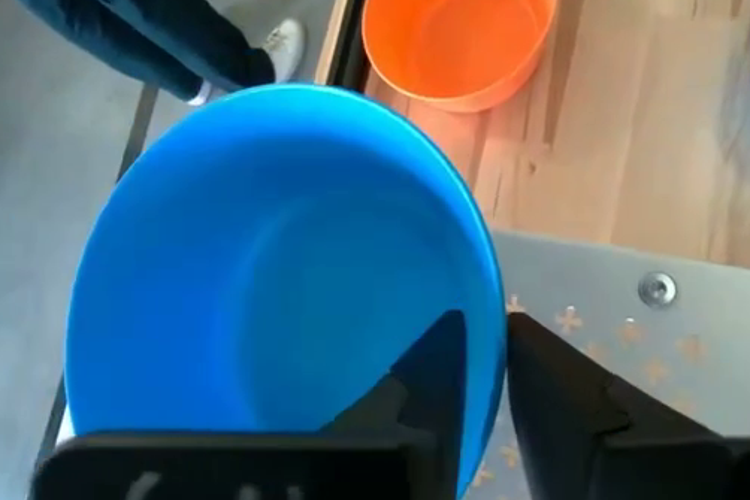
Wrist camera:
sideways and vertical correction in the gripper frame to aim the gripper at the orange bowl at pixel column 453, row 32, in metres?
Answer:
0.008 metres to the left, 0.085 metres up
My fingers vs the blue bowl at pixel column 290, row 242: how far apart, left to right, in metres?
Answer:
0.061 metres to the left
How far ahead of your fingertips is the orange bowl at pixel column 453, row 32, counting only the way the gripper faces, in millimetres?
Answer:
263 millimetres
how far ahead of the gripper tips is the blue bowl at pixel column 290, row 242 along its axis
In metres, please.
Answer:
0.049 metres
